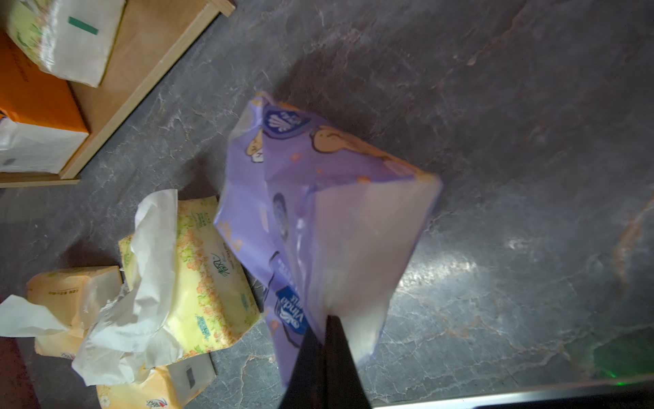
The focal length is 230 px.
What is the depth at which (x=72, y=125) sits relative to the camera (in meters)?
0.246

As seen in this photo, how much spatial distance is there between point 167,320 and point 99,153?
0.798 ft

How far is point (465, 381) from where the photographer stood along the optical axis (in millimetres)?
175

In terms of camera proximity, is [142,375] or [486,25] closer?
[486,25]

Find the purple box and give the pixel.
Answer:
(319,198)

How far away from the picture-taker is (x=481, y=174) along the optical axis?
0.157 m

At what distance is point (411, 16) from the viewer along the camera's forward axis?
0.160 m

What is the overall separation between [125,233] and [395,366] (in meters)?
0.348

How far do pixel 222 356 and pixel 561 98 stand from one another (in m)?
0.367

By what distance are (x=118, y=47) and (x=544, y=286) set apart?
16.31 inches

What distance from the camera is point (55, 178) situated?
0.977 ft

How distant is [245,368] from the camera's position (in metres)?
0.255

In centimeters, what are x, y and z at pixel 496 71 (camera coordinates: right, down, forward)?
(11.2, -7.8, 14.8)

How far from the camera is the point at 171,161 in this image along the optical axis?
25.5cm

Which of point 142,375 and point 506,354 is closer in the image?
point 506,354

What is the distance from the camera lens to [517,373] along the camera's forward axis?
0.535 feet

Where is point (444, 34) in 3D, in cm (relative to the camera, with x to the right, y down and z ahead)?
(8.2, -10.6, 15.5)

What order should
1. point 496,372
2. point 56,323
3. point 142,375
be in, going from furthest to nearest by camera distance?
point 56,323, point 142,375, point 496,372
